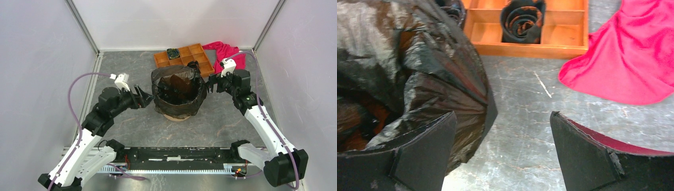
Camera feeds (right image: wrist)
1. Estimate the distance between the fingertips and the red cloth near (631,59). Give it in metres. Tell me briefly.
0.333 metres from the fingertips.
